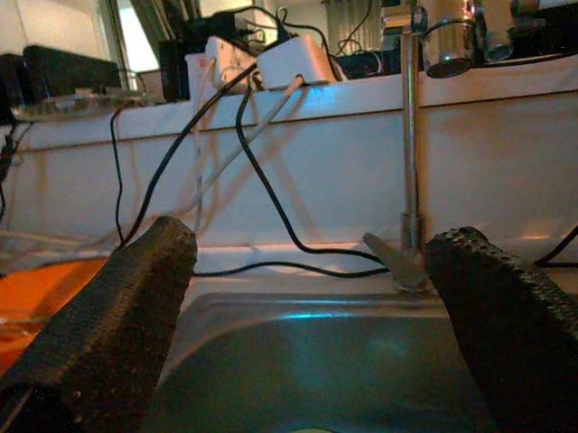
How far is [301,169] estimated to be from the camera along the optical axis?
45.0 cm

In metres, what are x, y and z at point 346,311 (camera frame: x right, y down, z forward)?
(0.061, 0.108, 0.389)

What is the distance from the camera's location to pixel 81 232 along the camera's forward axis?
537 millimetres

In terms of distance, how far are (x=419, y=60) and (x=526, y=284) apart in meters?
0.33

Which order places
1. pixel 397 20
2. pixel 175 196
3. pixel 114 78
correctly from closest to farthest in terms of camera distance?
pixel 397 20 < pixel 175 196 < pixel 114 78

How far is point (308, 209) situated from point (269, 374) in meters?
0.20

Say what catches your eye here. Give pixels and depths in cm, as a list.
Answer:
- faucet [410, 135]: 36.0 cm

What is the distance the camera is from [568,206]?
0.40 metres

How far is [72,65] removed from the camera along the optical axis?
1.883 ft

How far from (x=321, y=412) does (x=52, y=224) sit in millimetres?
471

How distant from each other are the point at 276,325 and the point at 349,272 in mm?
114

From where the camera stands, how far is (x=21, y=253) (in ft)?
1.87

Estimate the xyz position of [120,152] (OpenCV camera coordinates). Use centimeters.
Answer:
(-23.0, -8.0, 49.0)

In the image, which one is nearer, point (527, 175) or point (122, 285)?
point (122, 285)

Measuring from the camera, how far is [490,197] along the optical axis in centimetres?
41.3

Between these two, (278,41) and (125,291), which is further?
(278,41)

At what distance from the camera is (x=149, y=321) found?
70mm

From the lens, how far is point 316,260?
1.520ft
